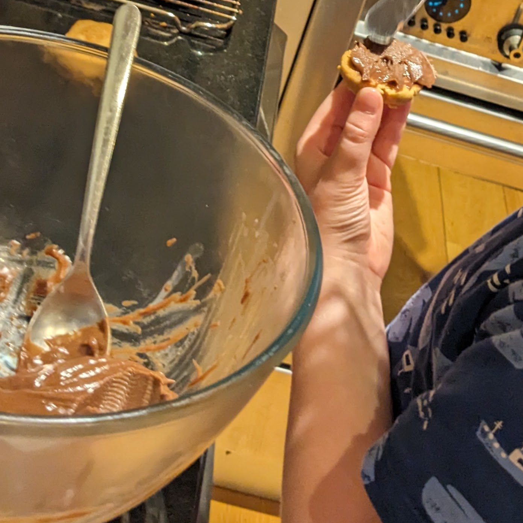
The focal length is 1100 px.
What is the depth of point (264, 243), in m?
0.482
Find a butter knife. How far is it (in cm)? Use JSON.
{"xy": [399, 6], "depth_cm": 71.0}
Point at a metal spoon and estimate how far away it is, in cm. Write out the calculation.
Pixel: (80, 284)
Edges: (64, 353), (131, 3)
Size in the image = √((131 − 64)² + (353 − 3)²) = 356 px
Real size ≈ 16.2 cm
Depth = focal length × real size / size in the image = 1100 × 16.2 / 356 = 50.1 cm
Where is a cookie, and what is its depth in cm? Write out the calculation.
Pixel: (387, 70)
Edges: (340, 63), (435, 78)
Size in the image = √((435 − 340)² + (78 − 63)²) = 96 px
Real size ≈ 6.6 cm
Depth = focal length × real size / size in the image = 1100 × 6.6 / 96 = 75.6 cm
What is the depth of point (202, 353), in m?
0.499
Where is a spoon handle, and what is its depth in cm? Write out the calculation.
Pixel: (108, 121)
Edges: (82, 263), (131, 3)
Size in the image = √((131 − 82)² + (263 − 3)²) = 265 px
Real size ≈ 12.0 cm
Depth = focal length × real size / size in the image = 1100 × 12.0 / 265 = 49.8 cm
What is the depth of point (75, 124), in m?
0.526
